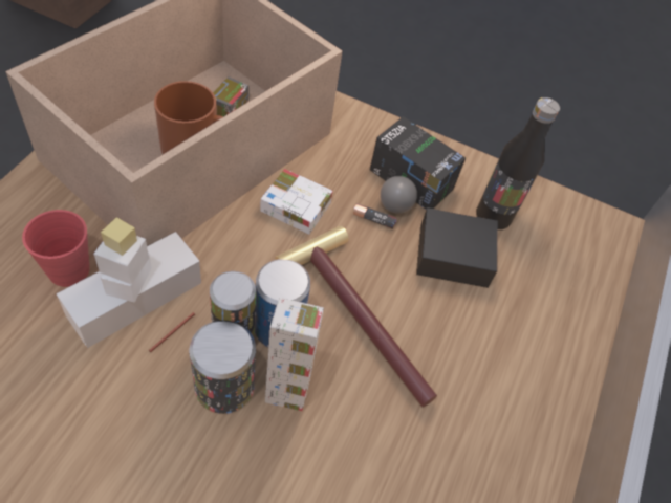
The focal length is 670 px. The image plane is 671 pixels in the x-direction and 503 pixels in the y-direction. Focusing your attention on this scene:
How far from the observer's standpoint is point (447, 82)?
2.25 meters

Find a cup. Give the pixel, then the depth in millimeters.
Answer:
(58, 241), 898 millimeters

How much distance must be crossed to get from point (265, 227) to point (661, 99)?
1897 millimetres

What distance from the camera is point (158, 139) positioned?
1.06 m

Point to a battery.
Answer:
(374, 216)

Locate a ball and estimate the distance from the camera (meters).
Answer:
[398,194], 0.992 meters

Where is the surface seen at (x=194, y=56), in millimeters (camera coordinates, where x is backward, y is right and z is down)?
(-1125, -238, -331)

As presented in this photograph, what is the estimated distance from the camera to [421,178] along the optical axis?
1008 mm

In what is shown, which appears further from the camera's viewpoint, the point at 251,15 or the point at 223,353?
the point at 251,15

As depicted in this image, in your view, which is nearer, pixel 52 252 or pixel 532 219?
pixel 52 252

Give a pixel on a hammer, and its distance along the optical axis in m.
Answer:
(360, 309), 0.898 m

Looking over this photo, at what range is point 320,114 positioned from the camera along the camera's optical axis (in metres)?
1.05

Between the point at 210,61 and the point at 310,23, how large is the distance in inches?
50.67

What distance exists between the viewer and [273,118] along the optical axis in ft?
3.12

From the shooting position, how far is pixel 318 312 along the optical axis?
689 millimetres

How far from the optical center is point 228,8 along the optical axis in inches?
43.10

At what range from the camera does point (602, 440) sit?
0.80m

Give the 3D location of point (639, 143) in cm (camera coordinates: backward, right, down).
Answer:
(-218.5, 99.7, -35.6)

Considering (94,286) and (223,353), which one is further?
(94,286)

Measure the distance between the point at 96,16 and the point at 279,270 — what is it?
5.947ft

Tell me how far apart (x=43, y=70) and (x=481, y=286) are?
0.68m
